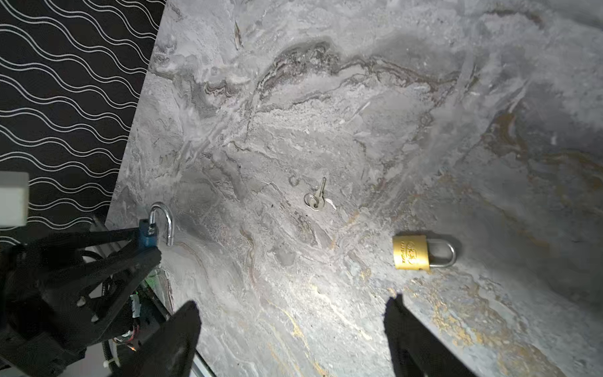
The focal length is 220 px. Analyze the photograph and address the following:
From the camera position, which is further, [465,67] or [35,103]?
[35,103]

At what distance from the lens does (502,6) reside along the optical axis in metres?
0.174

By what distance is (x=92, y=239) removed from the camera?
0.207 metres

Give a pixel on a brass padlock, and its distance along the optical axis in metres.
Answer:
(423,252), 0.171 metres

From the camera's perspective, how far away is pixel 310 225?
0.233 metres

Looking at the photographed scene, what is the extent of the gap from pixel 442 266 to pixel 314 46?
0.243m

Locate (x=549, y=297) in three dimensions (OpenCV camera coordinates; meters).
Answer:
(0.152, 0.063, 0.145)

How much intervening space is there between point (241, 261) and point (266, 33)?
0.287 metres

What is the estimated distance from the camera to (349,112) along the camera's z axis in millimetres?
226

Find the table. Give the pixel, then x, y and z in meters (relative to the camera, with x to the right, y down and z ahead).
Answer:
(329, 96), at (0.029, -0.093, 0.240)

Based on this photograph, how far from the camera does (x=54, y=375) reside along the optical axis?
0.161 meters

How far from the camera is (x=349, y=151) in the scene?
8.72 inches

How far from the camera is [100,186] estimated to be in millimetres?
527

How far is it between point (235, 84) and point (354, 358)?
0.339 m

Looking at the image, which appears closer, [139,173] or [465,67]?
[465,67]

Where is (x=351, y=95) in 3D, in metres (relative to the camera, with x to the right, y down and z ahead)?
(0.050, -0.089, 0.227)

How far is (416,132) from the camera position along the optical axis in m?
0.193

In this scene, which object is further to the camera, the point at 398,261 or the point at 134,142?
the point at 134,142

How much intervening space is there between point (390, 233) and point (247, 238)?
16.7cm
